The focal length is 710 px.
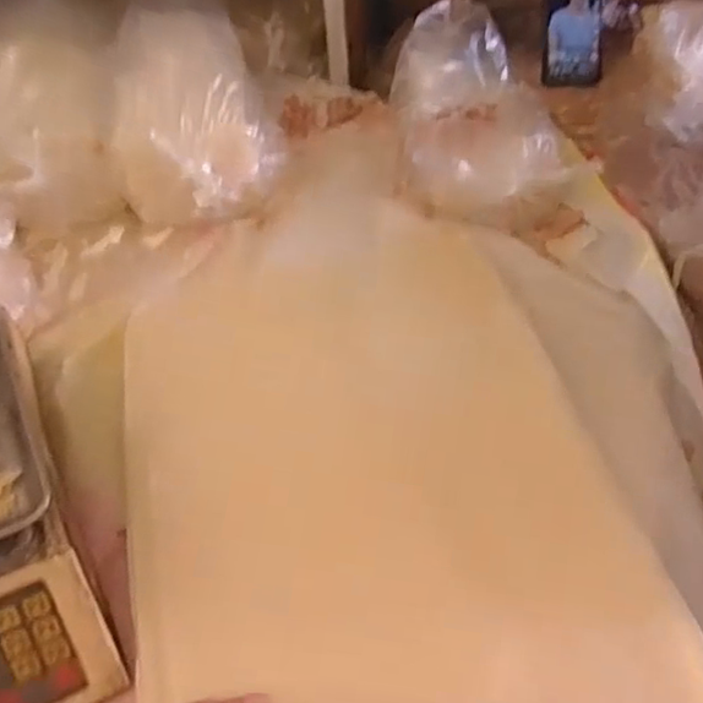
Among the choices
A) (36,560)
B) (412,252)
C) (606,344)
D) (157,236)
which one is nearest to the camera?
(36,560)

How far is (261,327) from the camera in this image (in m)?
0.656

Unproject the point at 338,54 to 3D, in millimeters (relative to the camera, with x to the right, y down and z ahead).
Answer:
(-13, -380, 932)

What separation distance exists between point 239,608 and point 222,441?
0.140 metres

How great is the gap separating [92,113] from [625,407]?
58.8 cm

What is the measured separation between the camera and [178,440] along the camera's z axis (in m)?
0.582

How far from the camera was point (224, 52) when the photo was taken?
75.7 cm

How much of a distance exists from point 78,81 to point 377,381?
45.2cm

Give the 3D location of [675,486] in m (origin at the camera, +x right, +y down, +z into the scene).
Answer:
(0.256, 0.107, 0.532)

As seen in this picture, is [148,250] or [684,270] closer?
[684,270]

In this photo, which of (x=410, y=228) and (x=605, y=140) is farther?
(x=605, y=140)

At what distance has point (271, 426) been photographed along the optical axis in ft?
1.920

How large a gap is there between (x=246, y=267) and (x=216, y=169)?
0.320 ft

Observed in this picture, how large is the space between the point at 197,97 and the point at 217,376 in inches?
11.04

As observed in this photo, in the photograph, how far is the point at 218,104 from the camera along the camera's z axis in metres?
0.718

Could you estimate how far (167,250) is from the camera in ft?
2.461

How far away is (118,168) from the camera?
75.2cm

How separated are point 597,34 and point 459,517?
657 mm

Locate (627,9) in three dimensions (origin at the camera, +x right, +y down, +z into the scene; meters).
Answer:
(0.362, -0.447, 0.909)

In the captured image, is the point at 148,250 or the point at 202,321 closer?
the point at 202,321

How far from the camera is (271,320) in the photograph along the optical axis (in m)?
0.661

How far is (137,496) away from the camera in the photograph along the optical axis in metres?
0.552

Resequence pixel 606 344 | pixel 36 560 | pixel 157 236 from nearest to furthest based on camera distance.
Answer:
pixel 36 560 → pixel 606 344 → pixel 157 236
